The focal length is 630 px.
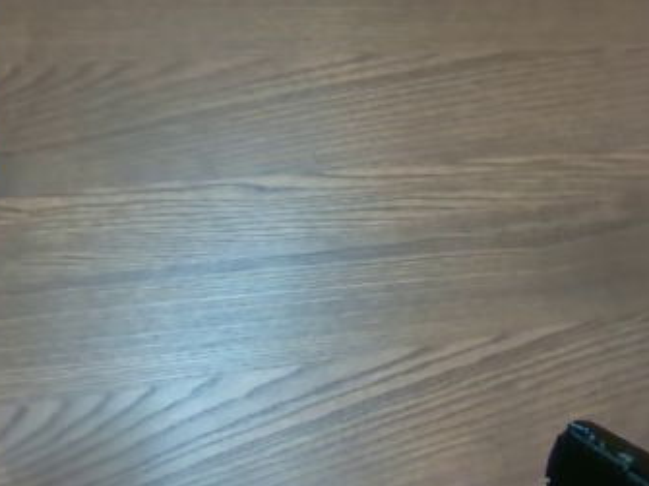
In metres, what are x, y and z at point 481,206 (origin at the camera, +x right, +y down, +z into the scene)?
(0.143, -0.035, 0.601)

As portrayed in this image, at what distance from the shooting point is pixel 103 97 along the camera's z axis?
52.4 centimetres

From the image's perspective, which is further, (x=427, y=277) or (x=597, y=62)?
(x=597, y=62)

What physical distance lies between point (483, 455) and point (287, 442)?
162mm

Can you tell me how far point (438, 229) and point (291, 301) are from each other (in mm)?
155

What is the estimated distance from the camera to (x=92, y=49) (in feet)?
1.754

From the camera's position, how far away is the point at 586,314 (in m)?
0.598

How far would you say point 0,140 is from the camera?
487mm

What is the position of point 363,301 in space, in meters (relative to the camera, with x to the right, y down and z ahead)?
(0.031, 0.048, 0.539)

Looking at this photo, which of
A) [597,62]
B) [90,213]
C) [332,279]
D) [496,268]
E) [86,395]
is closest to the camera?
[86,395]

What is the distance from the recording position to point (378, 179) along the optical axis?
578mm

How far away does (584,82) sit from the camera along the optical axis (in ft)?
2.247

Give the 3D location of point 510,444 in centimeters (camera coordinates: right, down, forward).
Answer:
(15.0, 16.4, 53.9)

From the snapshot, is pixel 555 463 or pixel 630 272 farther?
pixel 630 272

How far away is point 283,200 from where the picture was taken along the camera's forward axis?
1.786ft

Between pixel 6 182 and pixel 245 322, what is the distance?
0.727 feet

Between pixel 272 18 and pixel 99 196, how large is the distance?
24.5 cm

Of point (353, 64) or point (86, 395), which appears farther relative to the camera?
point (353, 64)

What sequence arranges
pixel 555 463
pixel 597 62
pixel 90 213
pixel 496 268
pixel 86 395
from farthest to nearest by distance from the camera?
pixel 597 62
pixel 496 268
pixel 90 213
pixel 86 395
pixel 555 463

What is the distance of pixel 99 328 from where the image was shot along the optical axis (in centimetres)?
46.8

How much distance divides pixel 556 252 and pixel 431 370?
175 mm

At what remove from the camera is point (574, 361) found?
58.0 cm

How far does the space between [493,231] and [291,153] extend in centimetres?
19.9
